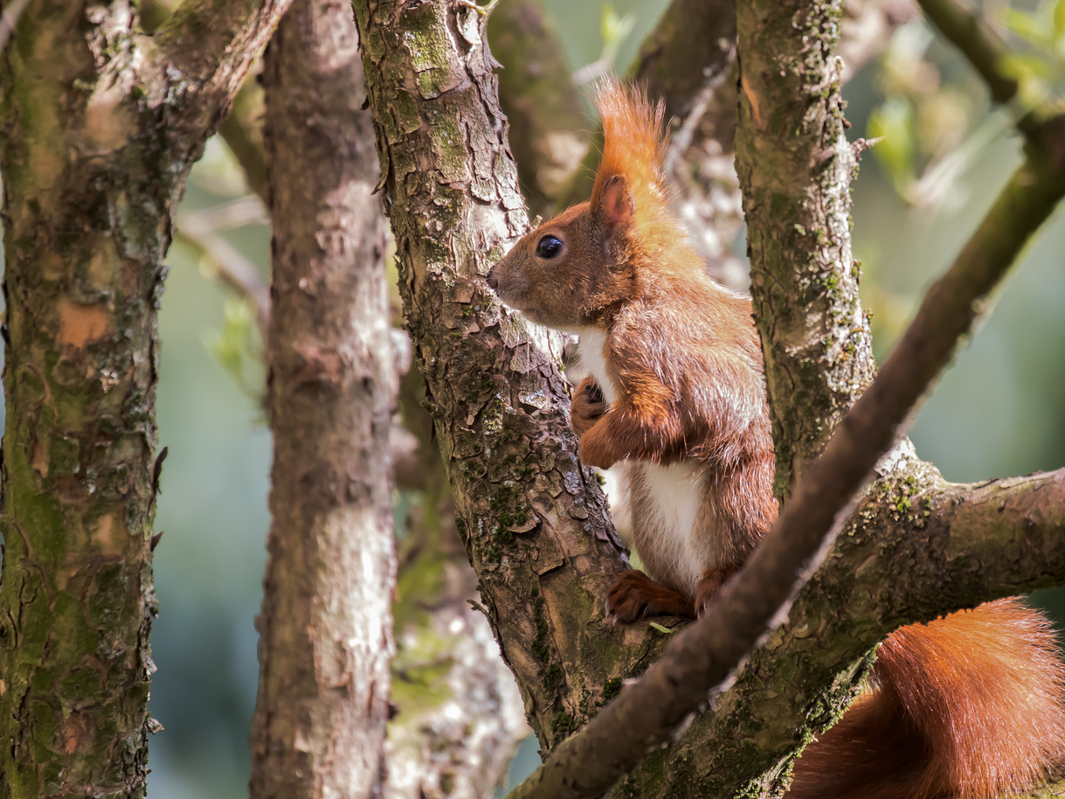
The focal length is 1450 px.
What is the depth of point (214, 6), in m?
0.471
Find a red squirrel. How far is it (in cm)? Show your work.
Location: (727, 498)
Opposite edges: (557, 220), (982, 798)
Span in pixels = √((982 - 557)² + (798 - 220)²) = 717 px
True span ≈ 23.0 cm
Depth = focal length · true span / span in pixels = 1450 · 23.0 / 717 = 46.5 cm
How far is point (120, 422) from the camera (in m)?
0.442
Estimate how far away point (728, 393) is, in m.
0.461
